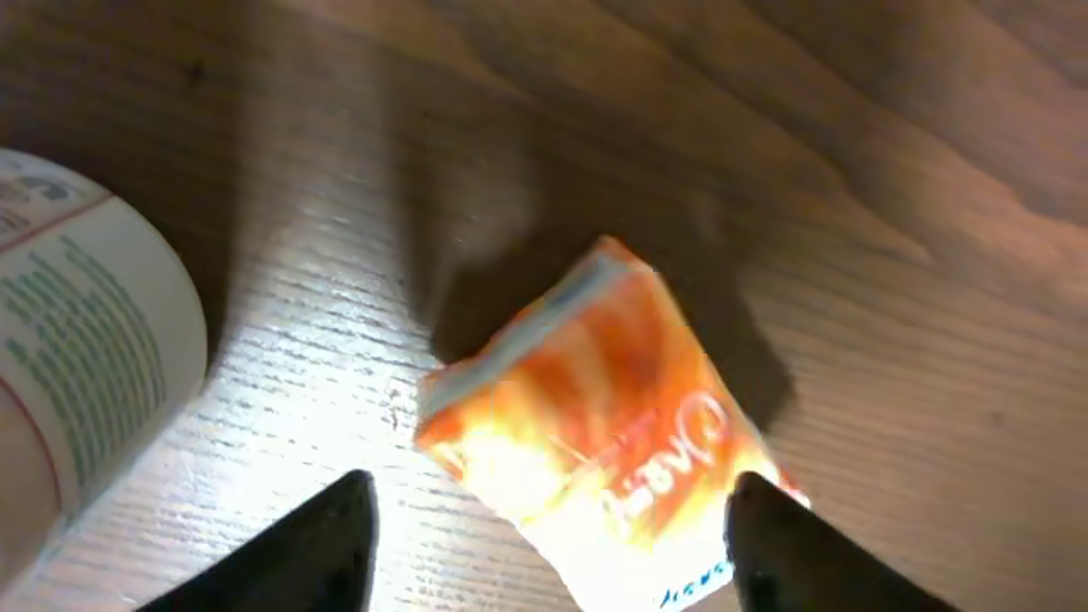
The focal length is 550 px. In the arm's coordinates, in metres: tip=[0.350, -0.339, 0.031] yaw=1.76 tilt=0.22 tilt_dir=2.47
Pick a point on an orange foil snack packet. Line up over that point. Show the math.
Orange foil snack packet: pixel (590, 430)
Where the gripper would land: (540, 494)
Offset right in the picture ≈ 0.009 m
Offset up in the picture ≈ 0.013 m
Picture right, in the arm's axes = (cos(yaw), sin(yaw)) = (cos(1.76), sin(1.76)) = (-0.188, 0.982)
Picture up, in the arm's axes = (-sin(yaw), cos(yaw)) = (-0.982, -0.188)
Move = offset right * picture right + offset up * picture up = 0.009 * (-0.188, 0.982) + 0.013 * (-0.982, -0.188) = (-0.014, 0.006) m
New position = tip + move = (0.350, -0.339) + (-0.014, 0.006) = (0.336, -0.333) m
Distance to move = sqrt((-0.014)^2 + 0.006^2) = 0.015 m
Already lined up (within 0.02 m)? 0.015 < 0.02, so yes
